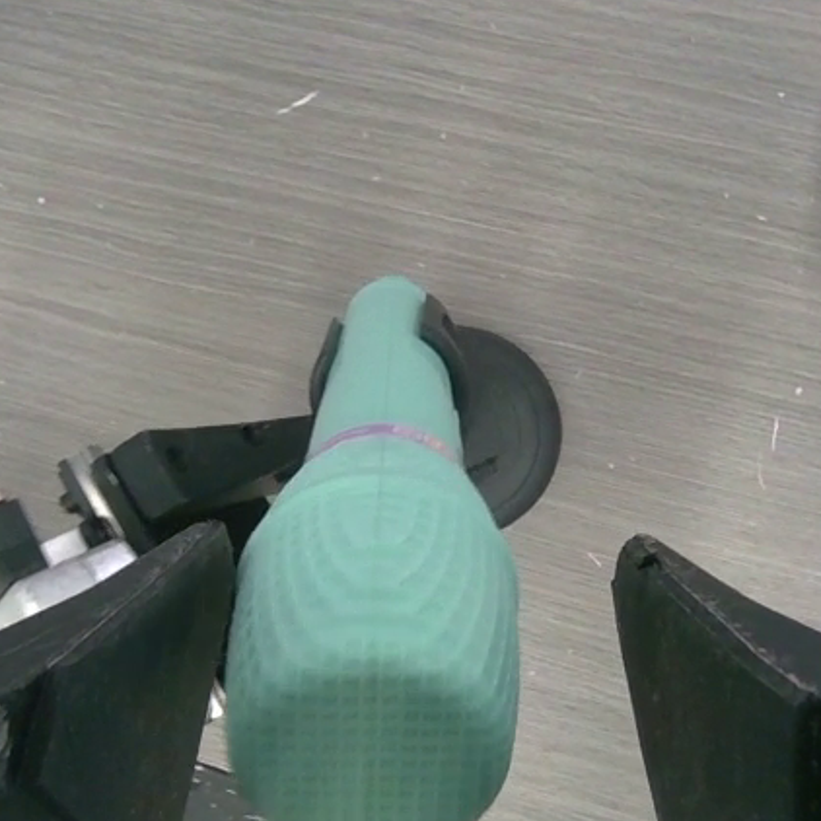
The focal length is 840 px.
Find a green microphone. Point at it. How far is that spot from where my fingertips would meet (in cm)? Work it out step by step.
Where the fingertips would meet: at (417, 550), depth ≈ 14.9 cm
Green microphone: at (374, 641), depth ≈ 10.3 cm
Forward = object depth - fingertip depth = 10.3 - 14.9 = -4.6 cm
Right of the fingertips ≈ -0.4 cm
Down from the fingertips ≈ 0.6 cm
Straight-line distance = √(forward² + right² + down²) = √((-4.6)² + (-0.4)² + 0.6²) = 4.7 cm
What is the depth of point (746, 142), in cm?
43.1
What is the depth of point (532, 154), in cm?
44.5
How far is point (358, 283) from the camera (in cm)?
45.8
